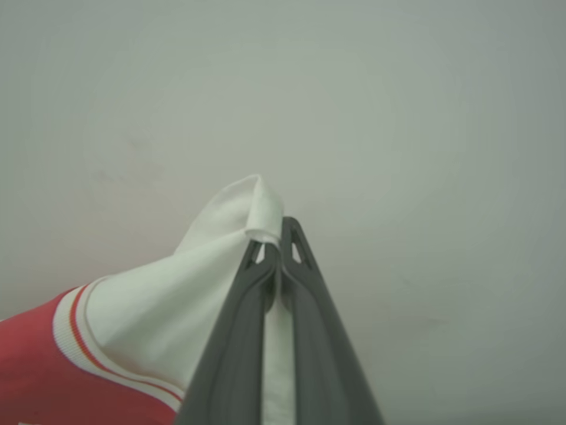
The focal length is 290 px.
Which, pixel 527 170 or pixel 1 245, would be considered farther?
pixel 1 245

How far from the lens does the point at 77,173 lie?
24.6 centimetres

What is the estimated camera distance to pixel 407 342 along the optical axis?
299mm

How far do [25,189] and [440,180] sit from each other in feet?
1.210

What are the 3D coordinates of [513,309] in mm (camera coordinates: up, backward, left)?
(-96, -282, -228)

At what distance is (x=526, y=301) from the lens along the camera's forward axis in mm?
278

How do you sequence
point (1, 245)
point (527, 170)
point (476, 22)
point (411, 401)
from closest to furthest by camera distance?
point (476, 22)
point (527, 170)
point (1, 245)
point (411, 401)

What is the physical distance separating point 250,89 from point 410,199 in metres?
0.159

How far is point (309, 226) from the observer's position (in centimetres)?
25.6

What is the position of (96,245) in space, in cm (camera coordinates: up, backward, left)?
(-3.2, -27.1, 18.0)

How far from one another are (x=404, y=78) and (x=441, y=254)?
156 mm

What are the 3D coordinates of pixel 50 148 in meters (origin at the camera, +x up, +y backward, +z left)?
(0.056, -0.239, 0.202)

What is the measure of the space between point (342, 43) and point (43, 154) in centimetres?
26.5

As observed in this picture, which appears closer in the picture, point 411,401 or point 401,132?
point 401,132

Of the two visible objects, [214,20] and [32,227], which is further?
[32,227]

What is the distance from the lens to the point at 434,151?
0.230 meters

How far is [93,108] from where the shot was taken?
226mm

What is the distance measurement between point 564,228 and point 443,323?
137mm

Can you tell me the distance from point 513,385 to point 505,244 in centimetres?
18.8

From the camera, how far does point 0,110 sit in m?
0.229

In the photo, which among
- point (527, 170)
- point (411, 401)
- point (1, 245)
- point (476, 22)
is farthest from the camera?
point (411, 401)

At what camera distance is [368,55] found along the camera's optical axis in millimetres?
207

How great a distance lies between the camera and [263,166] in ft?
0.784
